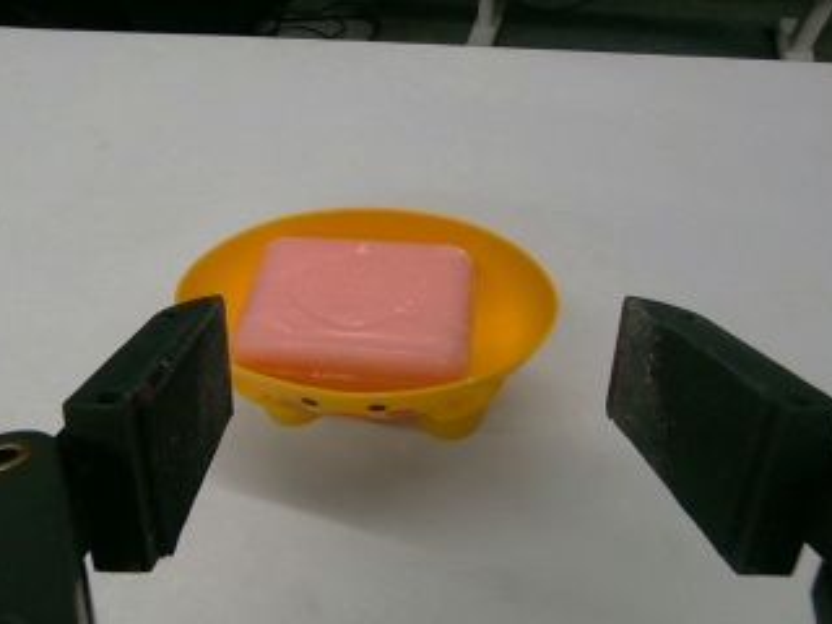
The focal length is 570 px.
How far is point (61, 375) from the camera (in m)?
0.249
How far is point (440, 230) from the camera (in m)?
0.202
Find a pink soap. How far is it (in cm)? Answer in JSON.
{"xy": [352, 323], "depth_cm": 18.0}
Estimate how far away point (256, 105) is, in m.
0.348
